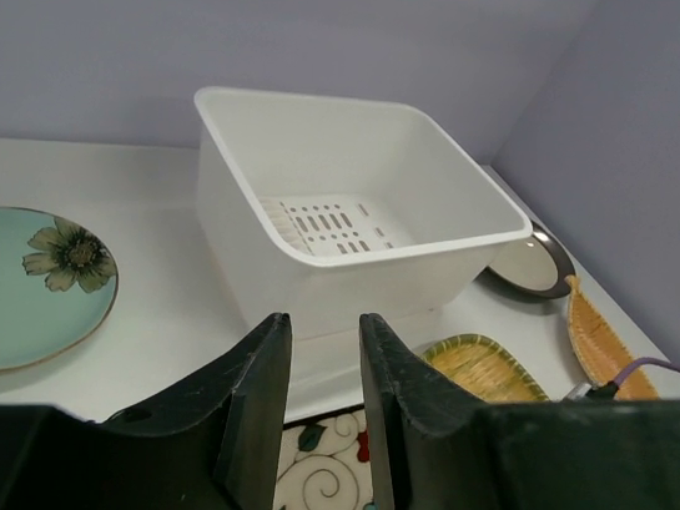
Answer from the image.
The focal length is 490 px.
which farther the surface at 235,284 or the surface at 522,268	The surface at 522,268.
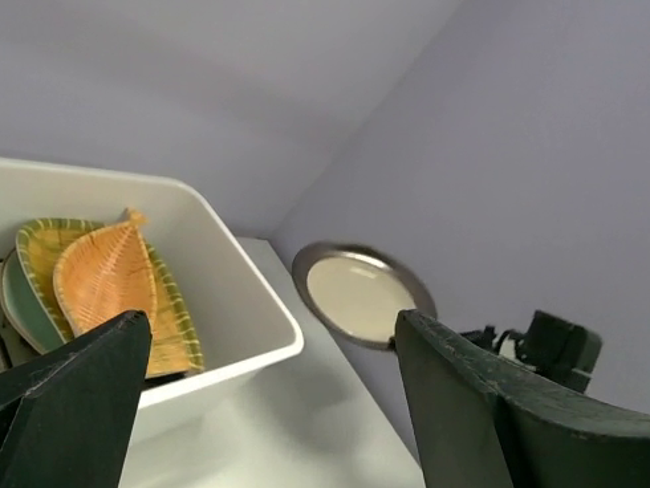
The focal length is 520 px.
which farther the surface at 348,399 or the surface at 98,287	The surface at 348,399.
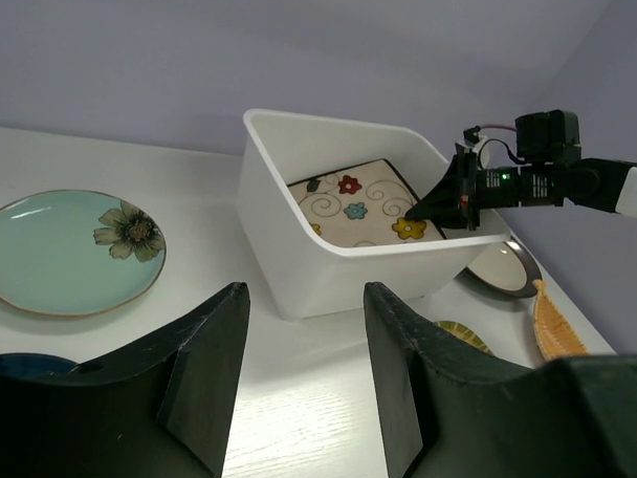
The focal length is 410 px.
which farther the surface at 165,303 or the surface at 238,364	The surface at 165,303.
